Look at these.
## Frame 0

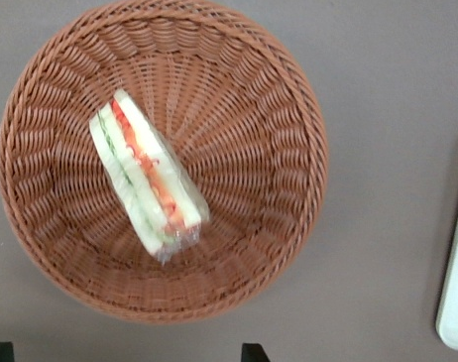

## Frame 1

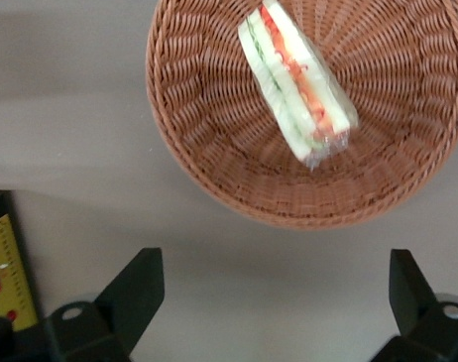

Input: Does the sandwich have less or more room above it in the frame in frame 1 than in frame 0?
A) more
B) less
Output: B) less
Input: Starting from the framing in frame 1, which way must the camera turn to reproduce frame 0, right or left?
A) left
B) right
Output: B) right
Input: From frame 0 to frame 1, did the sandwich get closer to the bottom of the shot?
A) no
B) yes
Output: A) no
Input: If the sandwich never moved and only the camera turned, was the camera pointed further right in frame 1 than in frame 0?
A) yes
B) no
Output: B) no
